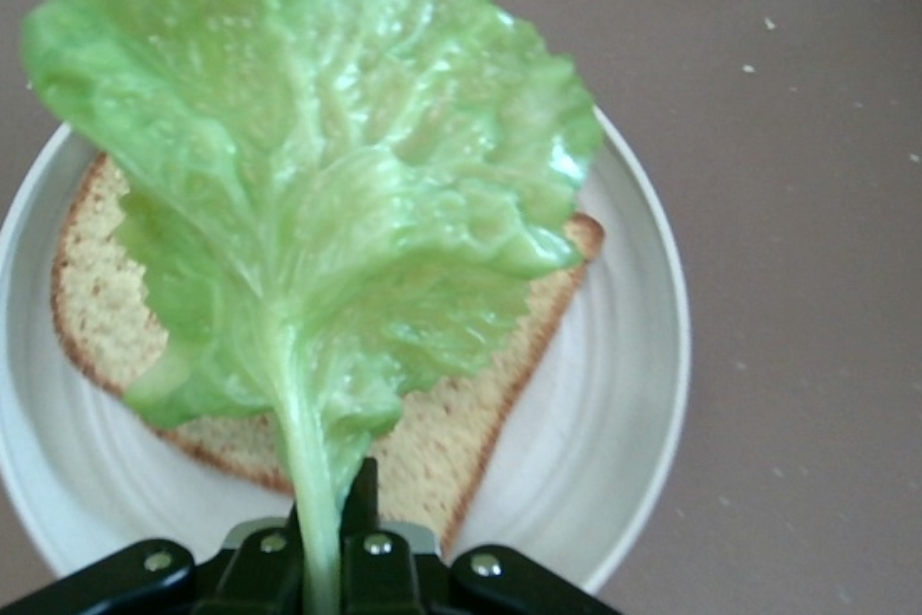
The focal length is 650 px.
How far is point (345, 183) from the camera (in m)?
0.126
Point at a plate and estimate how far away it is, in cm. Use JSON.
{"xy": [627, 412], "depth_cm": 19.2}
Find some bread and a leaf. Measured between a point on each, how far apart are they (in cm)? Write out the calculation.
Bread: pixel (477, 429), depth ≈ 18.5 cm
Leaf: pixel (318, 160), depth ≈ 12.7 cm
Offset in the image plane ≈ 7.8 cm
Depth offset = 18.5 - 12.7 = 5.8 cm
Straight-line distance = √(offset in the image plane² + depth offset²) = √(7.8² + 5.8²) = 9.7 cm
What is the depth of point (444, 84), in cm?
13.8
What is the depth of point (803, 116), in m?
0.225
